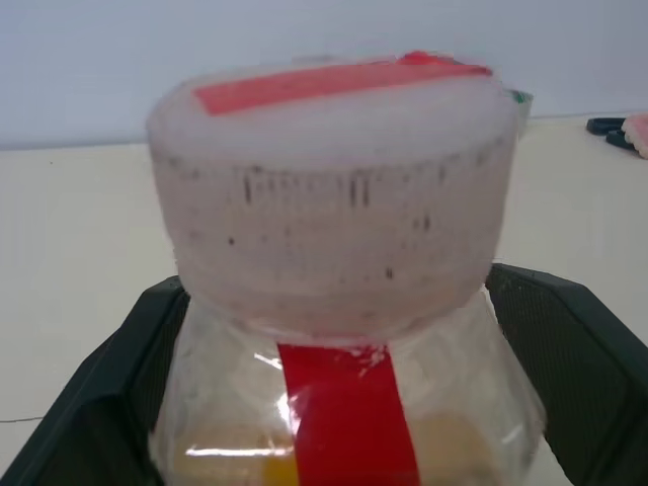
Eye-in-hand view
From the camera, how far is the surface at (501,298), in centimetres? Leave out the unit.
9.0
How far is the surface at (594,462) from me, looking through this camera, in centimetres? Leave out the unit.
6.3
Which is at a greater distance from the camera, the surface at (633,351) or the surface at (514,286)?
surface at (514,286)
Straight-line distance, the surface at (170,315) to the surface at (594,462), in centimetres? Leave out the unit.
7.5
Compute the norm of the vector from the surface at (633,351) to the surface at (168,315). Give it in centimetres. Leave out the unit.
7.7
